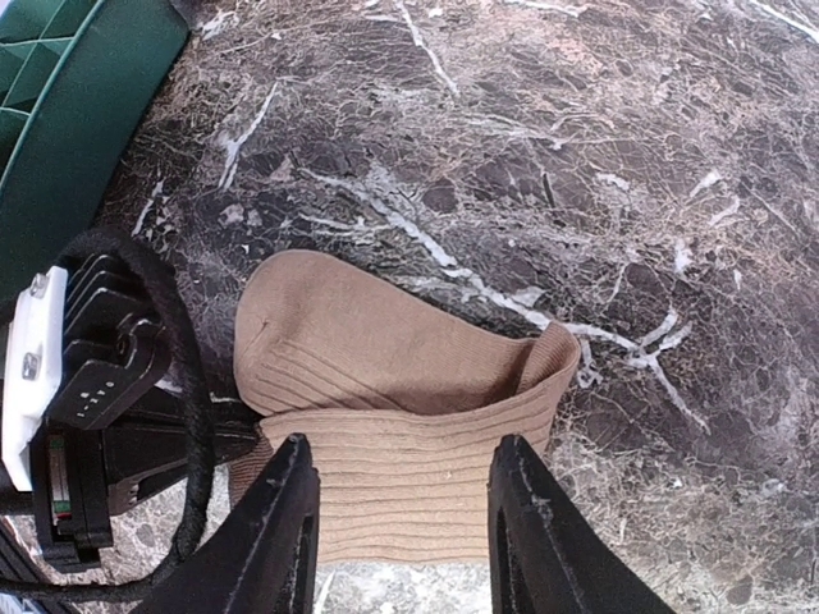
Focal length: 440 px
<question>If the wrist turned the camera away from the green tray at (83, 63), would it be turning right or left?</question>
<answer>right</answer>
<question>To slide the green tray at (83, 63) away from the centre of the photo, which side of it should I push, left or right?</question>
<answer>right</answer>
